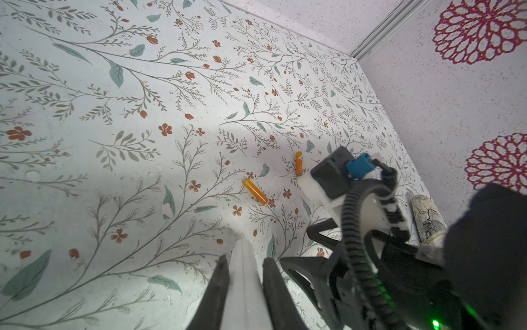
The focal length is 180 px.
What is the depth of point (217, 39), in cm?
36.1
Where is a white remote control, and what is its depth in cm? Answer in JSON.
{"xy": [242, 285], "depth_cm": 7.1}
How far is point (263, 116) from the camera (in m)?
0.34
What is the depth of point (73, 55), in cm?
22.2
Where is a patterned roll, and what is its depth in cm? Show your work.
Pixel: (427, 220)
Edge pixels: (415, 223), (442, 218)
Span in the image = √((442 - 415)² + (223 - 218)²) = 27 px
Real span ≈ 6.3 cm
Distance from the camera = focal length · real span / span in the image = 180 · 6.3 / 27 = 42.0 cm
